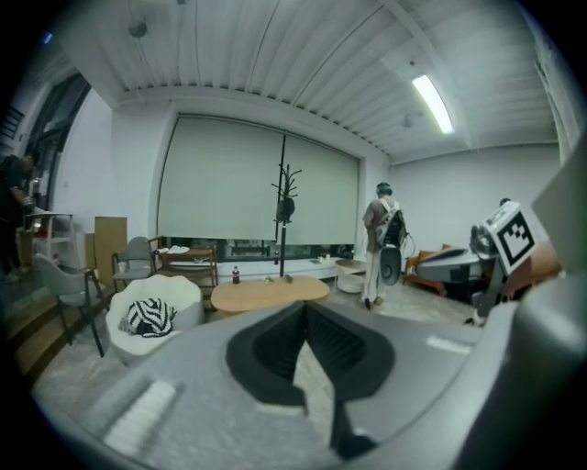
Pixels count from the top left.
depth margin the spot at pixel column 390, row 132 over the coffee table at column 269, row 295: 93 centimeters
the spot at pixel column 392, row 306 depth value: 149 centimeters
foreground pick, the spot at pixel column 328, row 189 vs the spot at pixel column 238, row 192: the spot at pixel column 238, row 192
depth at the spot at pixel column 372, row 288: 152 centimeters
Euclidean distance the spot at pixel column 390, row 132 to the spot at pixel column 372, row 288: 264 centimeters
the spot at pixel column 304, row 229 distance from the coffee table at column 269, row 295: 138 centimeters
